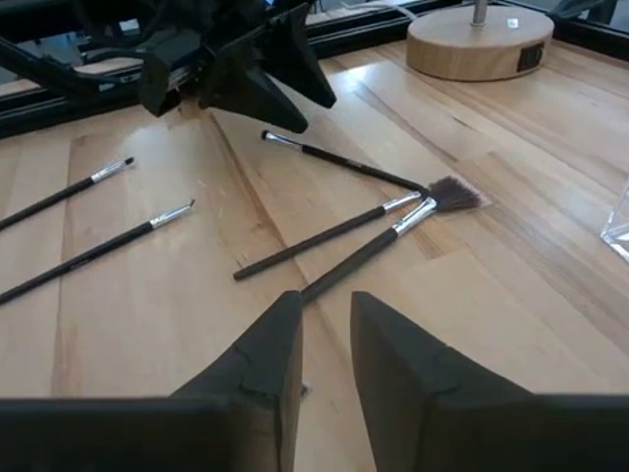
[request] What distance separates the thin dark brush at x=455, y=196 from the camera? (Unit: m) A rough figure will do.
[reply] 0.28 meters
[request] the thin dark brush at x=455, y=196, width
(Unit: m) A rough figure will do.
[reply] 0.03 meters
